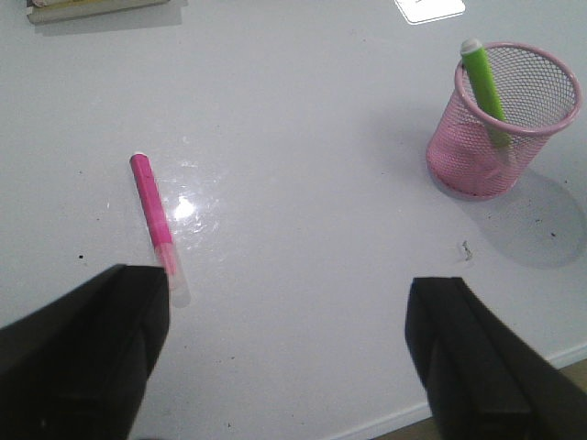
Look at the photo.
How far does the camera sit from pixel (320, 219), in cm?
38.5 centimeters
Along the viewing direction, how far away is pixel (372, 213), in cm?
38.8 centimeters
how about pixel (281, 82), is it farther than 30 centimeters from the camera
Yes
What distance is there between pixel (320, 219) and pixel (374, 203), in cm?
5.0 centimeters
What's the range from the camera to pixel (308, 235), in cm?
37.8 centimeters
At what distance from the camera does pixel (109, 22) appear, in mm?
509 millimeters
